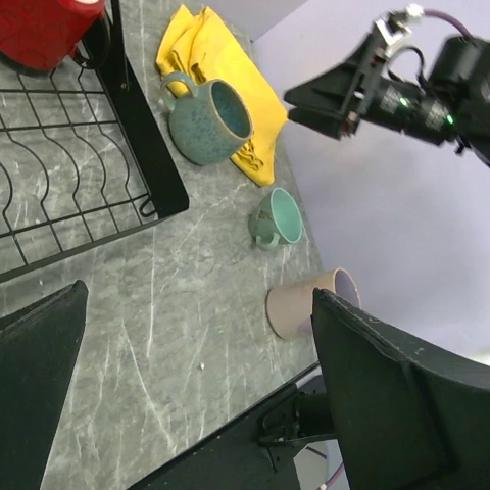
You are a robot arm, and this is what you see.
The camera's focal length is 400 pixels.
Q1. Is the red cup more or less of a hazard to an arm working on the right side of the view than to one on the left?
A: more B: less
A1. B

Q2. After a horizontal flip of this frame, like a selfie preview, where would the red cup appear: right or left?
A: right B: left
A2. A

